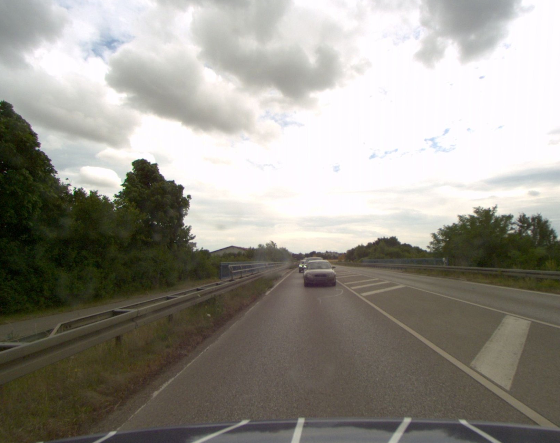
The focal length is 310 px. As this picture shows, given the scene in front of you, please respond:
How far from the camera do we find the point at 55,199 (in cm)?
1346

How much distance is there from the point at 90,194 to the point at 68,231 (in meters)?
2.98

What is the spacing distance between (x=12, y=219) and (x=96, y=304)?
4.06 metres

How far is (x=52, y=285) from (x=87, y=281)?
4.34ft

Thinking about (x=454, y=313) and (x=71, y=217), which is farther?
(x=71, y=217)

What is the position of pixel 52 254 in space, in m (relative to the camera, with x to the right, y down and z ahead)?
(-8.65, 1.37, 12.66)

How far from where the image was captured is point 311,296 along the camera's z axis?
13200mm

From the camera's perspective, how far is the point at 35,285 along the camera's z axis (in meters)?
11.6

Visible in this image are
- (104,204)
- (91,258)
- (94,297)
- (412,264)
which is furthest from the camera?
(412,264)

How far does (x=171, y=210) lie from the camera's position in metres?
18.7

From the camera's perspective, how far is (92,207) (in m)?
14.4

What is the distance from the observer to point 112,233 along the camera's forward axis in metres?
14.7

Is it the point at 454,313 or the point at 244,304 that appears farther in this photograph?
the point at 244,304

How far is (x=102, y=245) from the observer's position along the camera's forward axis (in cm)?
1479

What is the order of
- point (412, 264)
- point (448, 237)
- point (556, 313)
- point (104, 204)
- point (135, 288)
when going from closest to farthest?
point (556, 313)
point (135, 288)
point (104, 204)
point (448, 237)
point (412, 264)

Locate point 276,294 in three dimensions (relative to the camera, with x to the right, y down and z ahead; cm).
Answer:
(-10, 346, 1456)

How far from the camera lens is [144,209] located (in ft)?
64.1

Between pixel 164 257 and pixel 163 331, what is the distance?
12263mm

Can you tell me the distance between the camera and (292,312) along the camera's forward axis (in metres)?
9.39

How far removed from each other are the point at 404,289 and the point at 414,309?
588 centimetres

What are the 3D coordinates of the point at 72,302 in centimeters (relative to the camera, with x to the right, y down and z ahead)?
(-797, 321, 1249)

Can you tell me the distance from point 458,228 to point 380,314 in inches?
789

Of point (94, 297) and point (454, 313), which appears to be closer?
point (454, 313)
